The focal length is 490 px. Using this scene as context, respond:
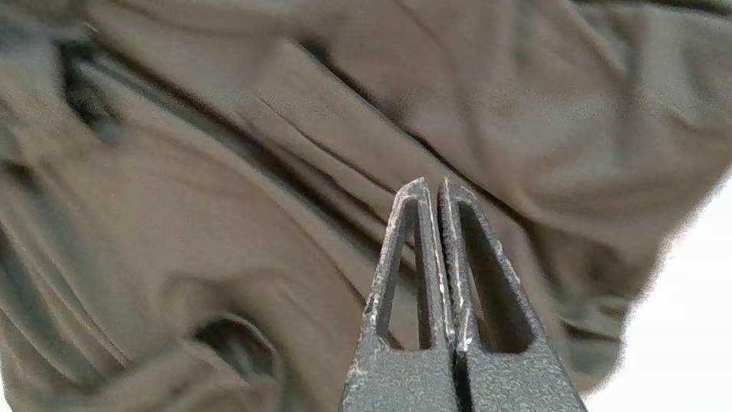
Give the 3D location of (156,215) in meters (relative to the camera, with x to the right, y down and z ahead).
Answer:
(-0.104, 0.005, 0.253)

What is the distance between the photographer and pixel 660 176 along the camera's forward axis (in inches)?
6.97

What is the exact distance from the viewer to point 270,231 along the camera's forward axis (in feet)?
0.79

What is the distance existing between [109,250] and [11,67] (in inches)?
3.85

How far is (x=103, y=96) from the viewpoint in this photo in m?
0.24

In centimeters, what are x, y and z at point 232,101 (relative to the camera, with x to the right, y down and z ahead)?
(-5.9, -4.7, 22.5)

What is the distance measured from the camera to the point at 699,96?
167mm

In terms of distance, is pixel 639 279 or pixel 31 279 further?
pixel 31 279

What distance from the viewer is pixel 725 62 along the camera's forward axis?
16.8 cm

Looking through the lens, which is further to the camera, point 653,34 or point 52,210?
point 52,210

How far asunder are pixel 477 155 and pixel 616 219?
6.0 cm

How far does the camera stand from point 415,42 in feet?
0.65

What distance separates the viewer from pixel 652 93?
0.17 metres

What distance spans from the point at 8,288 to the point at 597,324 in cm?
30.8

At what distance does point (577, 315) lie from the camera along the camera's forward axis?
20.3cm

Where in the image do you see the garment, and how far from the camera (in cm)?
[209, 185], 24.1 cm

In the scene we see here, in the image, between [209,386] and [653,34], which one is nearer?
[653,34]

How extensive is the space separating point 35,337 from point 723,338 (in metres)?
0.34
